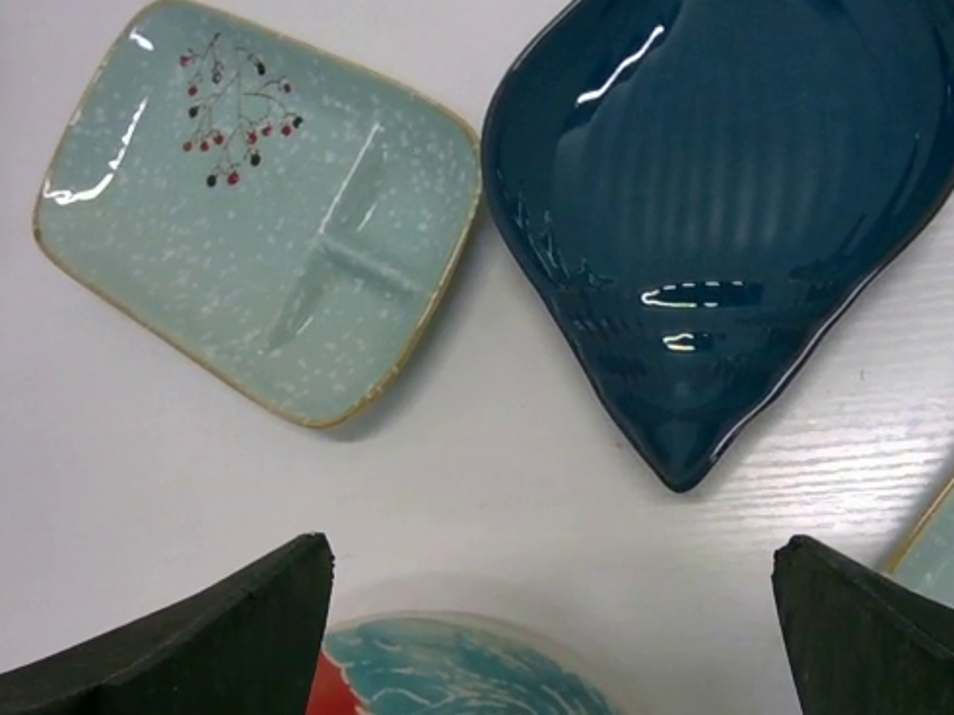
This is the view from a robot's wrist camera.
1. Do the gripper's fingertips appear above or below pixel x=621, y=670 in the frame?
above
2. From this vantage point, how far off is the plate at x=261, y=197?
33.8 centimeters
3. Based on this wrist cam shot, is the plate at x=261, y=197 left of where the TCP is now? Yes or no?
yes
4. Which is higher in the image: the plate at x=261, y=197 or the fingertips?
the plate at x=261, y=197
